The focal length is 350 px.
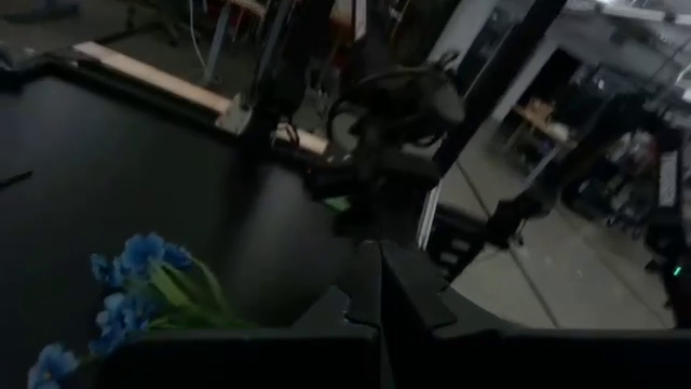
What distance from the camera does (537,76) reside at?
5.36 m

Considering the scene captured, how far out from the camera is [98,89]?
2.042ft

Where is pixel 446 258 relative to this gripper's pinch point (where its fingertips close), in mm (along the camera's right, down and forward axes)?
(231, 130, 743)

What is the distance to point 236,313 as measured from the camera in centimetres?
39.8

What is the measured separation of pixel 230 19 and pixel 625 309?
4204 millimetres

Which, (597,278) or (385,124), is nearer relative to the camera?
(385,124)

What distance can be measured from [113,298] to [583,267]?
404.4cm

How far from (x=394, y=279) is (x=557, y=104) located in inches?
244.23

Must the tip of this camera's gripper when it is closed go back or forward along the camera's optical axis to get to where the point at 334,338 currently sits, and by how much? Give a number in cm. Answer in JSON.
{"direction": "back", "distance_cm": 7.4}

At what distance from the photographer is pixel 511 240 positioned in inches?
33.51

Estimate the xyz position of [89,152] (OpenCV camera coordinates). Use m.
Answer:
(-0.367, -0.063, 0.490)

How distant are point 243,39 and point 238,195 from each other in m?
4.07

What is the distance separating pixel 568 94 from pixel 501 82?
18.350 ft

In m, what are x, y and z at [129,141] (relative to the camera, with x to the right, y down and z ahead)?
(-0.346, -0.090, 0.549)

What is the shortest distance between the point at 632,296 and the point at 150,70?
14.198ft

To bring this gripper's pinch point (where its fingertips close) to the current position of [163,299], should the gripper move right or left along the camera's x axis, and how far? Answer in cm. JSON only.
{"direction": "left", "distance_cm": 18.7}

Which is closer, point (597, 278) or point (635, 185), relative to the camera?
point (597, 278)

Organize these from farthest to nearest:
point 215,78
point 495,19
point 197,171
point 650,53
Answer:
point 495,19 > point 650,53 > point 215,78 > point 197,171

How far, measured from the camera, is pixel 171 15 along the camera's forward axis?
11.106 feet

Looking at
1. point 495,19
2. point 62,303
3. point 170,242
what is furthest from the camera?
point 495,19

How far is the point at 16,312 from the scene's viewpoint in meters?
0.30

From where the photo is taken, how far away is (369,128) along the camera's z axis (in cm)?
42.2

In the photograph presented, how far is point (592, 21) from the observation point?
189.60 inches

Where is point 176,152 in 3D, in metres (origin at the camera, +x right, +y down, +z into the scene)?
(-0.285, -0.074, 0.578)

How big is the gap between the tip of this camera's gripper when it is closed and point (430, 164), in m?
0.25

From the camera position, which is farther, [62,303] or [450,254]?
[450,254]

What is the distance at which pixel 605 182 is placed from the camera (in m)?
4.87
